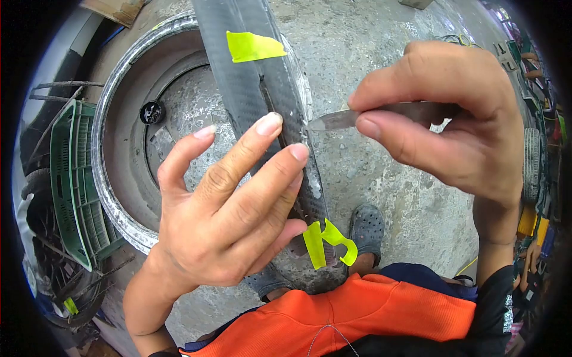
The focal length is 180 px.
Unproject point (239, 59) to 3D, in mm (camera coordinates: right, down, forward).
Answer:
(-28, -68, 77)

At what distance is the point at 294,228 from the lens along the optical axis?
5.83 inches

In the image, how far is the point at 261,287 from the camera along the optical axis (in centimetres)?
47.6

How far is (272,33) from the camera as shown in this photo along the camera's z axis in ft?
0.244

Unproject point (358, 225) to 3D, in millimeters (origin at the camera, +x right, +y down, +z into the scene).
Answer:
(185, 108, 487)

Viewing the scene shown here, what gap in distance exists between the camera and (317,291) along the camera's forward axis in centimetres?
56.5

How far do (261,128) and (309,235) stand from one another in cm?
11.5

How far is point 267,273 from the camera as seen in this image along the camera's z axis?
1.615 ft

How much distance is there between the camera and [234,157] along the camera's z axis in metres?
0.100

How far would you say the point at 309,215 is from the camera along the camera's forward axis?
15.6 centimetres

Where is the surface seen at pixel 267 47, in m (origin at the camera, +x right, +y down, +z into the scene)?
(-0.014, -0.077, 0.079)

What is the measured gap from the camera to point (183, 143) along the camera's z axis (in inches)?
3.54

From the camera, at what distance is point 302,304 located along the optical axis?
12.70 inches
